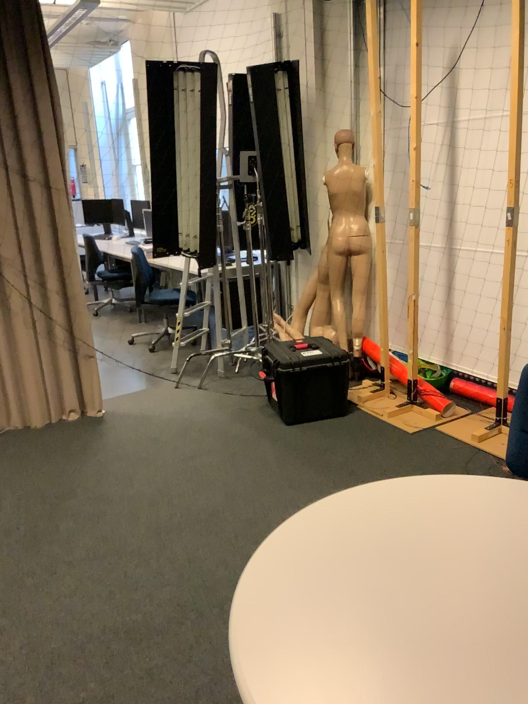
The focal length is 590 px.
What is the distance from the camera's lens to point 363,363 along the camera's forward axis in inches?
165

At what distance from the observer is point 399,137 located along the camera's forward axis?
3.44m

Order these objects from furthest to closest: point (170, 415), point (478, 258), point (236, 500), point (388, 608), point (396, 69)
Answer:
point (170, 415) → point (478, 258) → point (396, 69) → point (236, 500) → point (388, 608)

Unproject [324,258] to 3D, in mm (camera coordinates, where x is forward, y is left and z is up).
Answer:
(4348, -457, 636)

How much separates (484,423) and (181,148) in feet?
8.65

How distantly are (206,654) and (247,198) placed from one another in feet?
11.5

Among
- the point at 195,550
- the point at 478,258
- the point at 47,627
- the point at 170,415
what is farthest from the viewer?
the point at 170,415

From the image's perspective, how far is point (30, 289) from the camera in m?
3.63

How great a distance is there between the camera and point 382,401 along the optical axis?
3857 millimetres

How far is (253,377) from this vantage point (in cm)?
459

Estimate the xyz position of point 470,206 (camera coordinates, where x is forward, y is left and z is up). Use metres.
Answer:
(3.51, -1.24, 0.82)

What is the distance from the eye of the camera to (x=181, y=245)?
421 cm

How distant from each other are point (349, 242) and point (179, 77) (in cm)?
158

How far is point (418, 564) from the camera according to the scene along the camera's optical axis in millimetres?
1198

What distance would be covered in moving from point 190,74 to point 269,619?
362 cm

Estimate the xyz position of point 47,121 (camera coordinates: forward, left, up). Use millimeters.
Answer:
(3463, 1276, 1318)

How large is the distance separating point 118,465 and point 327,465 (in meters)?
1.16

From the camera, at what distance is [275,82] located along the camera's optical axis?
3.96 meters

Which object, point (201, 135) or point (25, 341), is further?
point (201, 135)

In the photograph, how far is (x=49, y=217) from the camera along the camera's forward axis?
3.59 meters

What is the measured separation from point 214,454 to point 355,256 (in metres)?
1.75

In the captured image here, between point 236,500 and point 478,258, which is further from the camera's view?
point 478,258
